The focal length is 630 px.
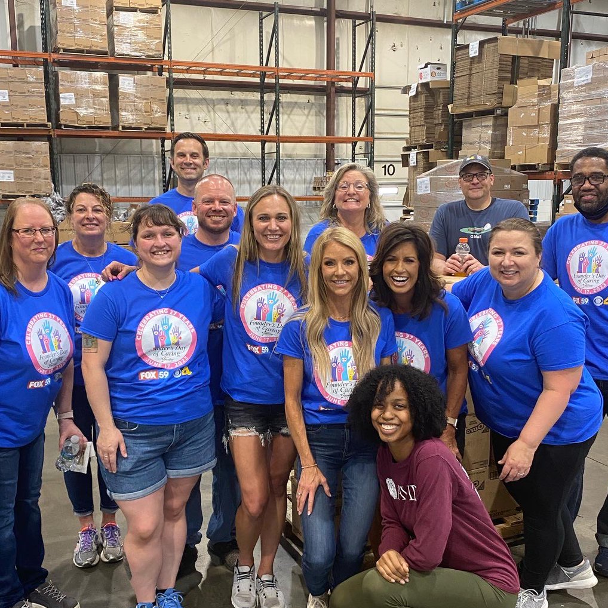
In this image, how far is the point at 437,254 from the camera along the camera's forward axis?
348cm

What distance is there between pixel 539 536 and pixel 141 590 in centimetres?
159

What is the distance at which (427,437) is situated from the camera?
7.05 feet

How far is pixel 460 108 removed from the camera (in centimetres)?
731

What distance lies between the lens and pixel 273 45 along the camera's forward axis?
33.9 feet

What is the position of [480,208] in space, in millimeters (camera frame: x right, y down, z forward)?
(992, -538, 3573)

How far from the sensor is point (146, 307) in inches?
90.3

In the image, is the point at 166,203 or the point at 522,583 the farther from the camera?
the point at 166,203

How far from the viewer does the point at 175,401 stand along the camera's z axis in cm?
234

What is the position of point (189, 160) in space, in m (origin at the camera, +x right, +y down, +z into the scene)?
(-0.63, -0.78, 3.48)

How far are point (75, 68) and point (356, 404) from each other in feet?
27.7

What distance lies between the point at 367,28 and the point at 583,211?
8.94 metres

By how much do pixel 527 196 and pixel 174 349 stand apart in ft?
16.5

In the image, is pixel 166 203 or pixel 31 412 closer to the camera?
pixel 31 412

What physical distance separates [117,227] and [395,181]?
5.31m

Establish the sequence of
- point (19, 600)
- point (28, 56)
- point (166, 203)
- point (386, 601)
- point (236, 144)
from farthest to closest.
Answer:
point (236, 144)
point (28, 56)
point (166, 203)
point (19, 600)
point (386, 601)

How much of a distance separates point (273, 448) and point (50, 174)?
23.6 feet

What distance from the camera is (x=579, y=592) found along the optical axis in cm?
281

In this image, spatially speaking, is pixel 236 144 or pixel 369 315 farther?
pixel 236 144

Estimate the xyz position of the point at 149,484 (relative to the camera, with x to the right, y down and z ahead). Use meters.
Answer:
(-0.57, 0.67, 2.31)

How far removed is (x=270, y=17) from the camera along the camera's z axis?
10.2 meters

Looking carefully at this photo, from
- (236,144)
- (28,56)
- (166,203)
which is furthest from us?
(236,144)

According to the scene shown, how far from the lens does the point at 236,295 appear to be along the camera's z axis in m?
2.48
